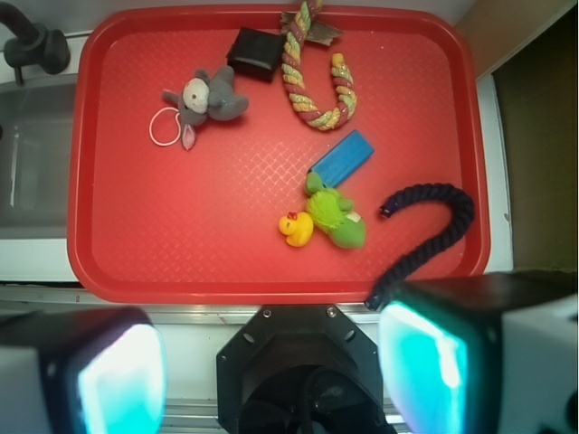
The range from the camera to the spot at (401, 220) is 291 mm.
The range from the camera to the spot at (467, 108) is 292 mm.
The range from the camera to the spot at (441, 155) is 297 mm.
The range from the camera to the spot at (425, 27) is 305 mm.
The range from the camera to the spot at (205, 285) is 278 mm.
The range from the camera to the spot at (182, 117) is 271 mm.
